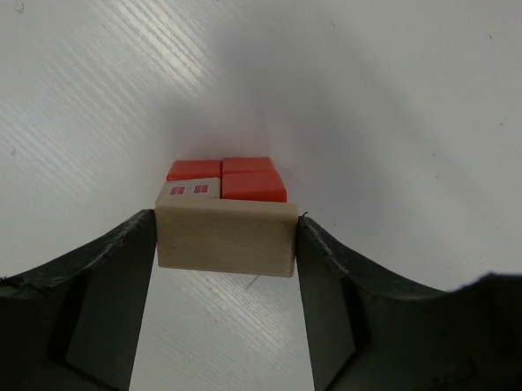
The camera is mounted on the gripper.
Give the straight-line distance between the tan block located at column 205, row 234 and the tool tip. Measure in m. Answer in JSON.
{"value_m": 0.010}
